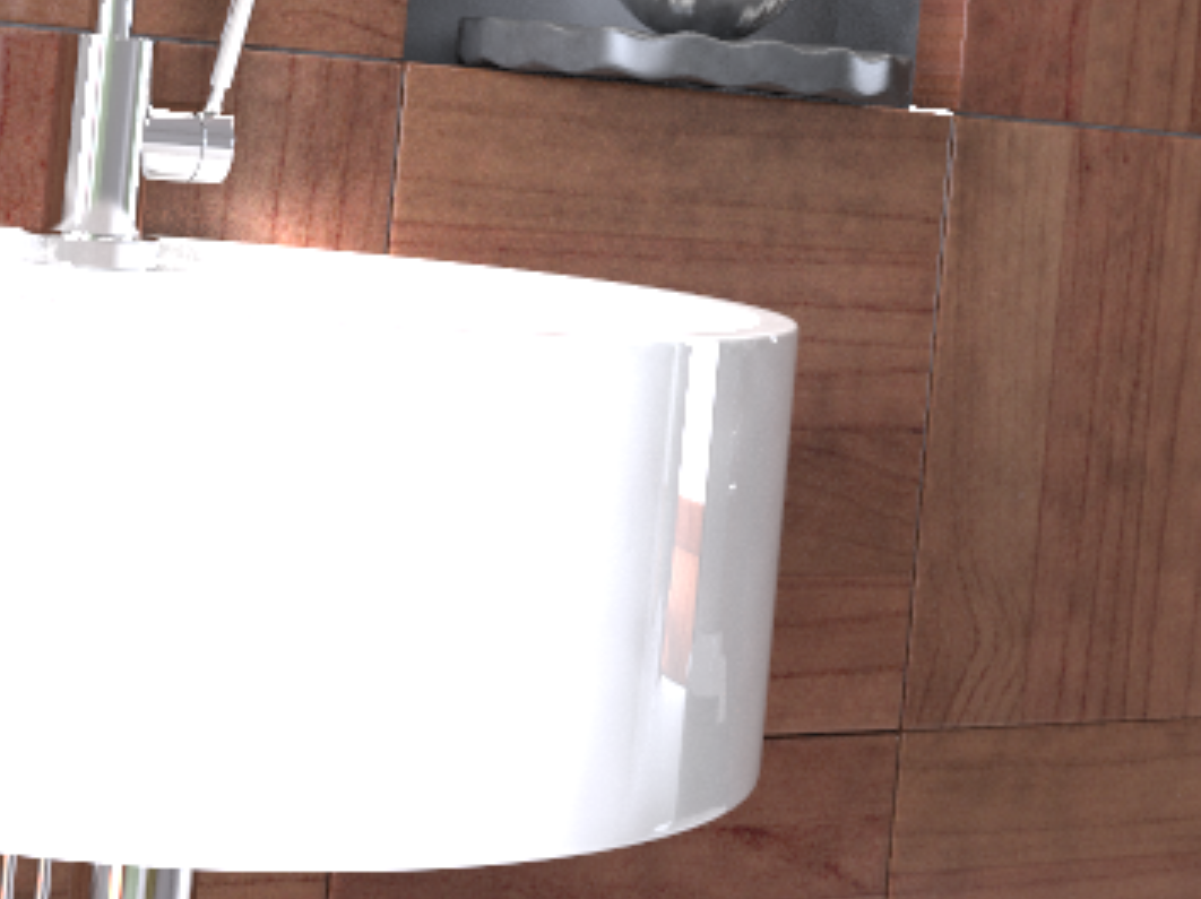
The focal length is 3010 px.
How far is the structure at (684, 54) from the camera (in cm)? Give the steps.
Endpoints: (456, 40), (911, 78)
Actual span ≈ 22.2 cm
Span in the image = √((911 − 456)² + (78 − 40)²) = 457 px
Depth = focal length × actual span / span in the image = 3010 × 22.2 / 457 = 146.2 cm
